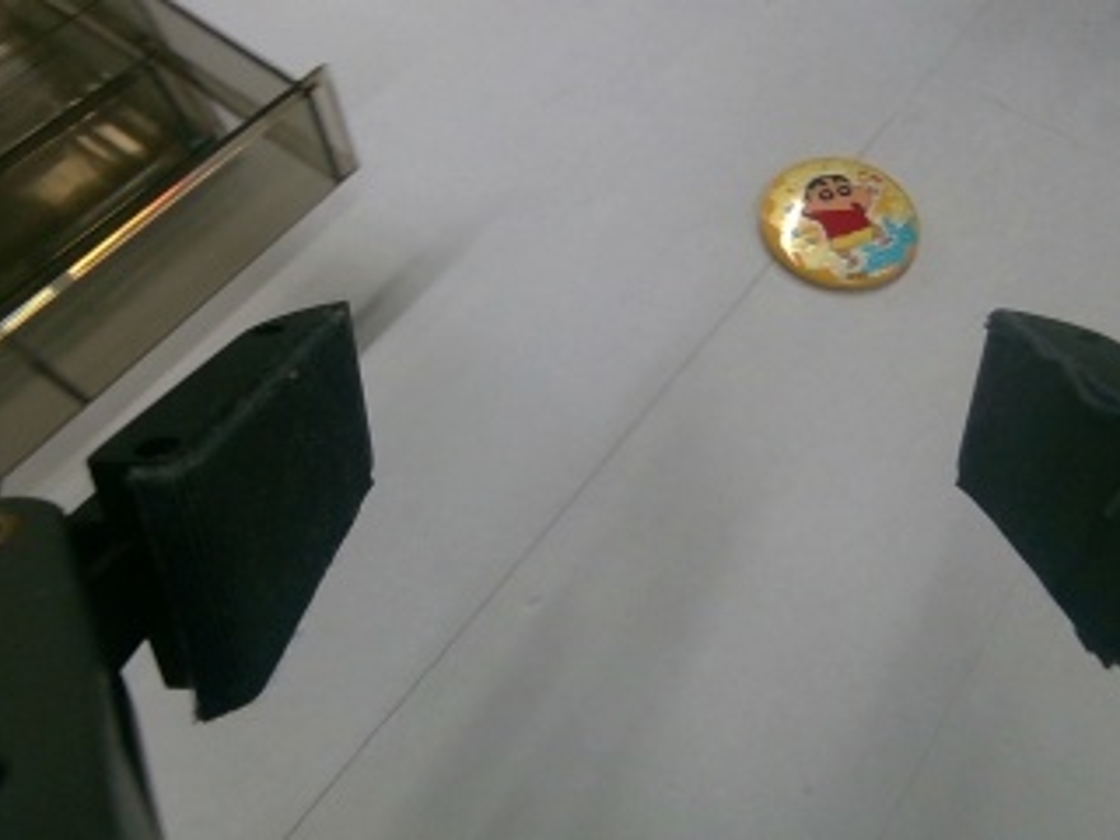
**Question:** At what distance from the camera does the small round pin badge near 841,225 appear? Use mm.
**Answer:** 209mm.

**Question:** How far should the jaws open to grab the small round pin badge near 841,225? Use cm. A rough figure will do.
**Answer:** 4cm.

